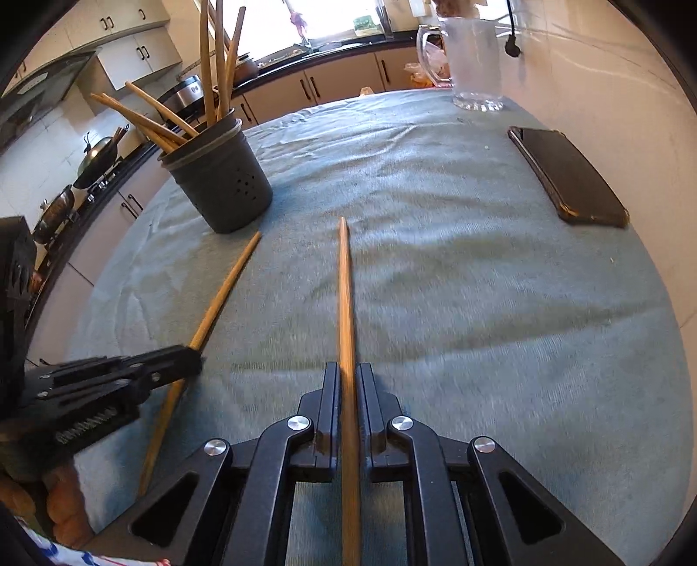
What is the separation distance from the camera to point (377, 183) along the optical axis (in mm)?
213

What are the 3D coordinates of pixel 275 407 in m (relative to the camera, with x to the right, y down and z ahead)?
(-0.036, 0.056, 0.130)

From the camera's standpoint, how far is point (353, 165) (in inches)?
9.49

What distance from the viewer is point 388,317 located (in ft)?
0.467

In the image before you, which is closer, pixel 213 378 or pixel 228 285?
pixel 213 378

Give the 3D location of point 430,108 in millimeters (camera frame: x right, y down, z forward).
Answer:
(125, -277, 296)

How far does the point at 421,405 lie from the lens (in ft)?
0.367

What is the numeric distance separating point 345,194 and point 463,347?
0.158 m

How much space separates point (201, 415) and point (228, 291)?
3.67 inches

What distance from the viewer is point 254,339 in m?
0.158

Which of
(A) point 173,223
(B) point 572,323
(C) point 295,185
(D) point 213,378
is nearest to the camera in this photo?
(B) point 572,323

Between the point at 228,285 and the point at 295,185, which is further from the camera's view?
the point at 295,185

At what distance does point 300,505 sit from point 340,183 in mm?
242

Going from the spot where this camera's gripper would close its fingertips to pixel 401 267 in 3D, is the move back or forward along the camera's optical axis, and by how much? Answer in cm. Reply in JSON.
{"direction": "forward", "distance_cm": 2.8}

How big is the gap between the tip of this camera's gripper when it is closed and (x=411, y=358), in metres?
0.033

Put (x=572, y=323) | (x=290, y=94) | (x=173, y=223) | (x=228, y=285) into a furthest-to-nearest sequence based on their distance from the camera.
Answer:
(x=290, y=94) → (x=173, y=223) → (x=228, y=285) → (x=572, y=323)

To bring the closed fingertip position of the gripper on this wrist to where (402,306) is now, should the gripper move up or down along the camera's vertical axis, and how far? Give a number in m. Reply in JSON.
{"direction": "up", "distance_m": 0.033}

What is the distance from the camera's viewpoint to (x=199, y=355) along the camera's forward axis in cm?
15.7

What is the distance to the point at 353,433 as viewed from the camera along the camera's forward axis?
11.0cm

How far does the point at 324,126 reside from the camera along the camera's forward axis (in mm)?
332

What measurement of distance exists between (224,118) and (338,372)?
20.5 cm

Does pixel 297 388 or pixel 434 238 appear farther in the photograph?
pixel 434 238

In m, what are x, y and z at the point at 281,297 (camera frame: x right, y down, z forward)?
(-0.040, -0.002, 0.171)

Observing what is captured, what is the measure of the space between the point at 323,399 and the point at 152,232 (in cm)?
38.3

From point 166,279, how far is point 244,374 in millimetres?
162

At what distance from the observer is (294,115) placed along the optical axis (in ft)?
1.374

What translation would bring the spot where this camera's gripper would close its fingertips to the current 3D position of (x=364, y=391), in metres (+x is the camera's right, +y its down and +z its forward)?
(0.007, -0.001, -0.030)
